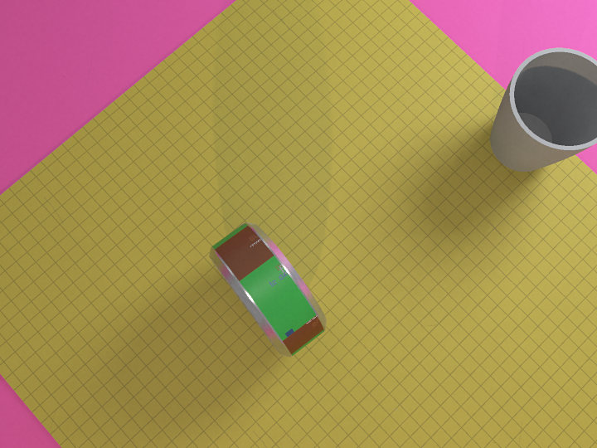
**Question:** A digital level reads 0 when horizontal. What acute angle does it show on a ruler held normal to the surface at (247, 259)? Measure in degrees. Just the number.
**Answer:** 67

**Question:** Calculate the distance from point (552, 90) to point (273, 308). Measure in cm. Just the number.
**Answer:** 25.1

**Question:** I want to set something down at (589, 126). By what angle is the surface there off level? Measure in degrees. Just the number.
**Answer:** 83

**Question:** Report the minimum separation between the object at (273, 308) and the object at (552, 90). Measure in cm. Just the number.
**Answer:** 16.5

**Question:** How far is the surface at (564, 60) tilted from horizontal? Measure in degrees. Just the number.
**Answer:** 86

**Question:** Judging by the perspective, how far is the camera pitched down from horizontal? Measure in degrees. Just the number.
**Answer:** 77

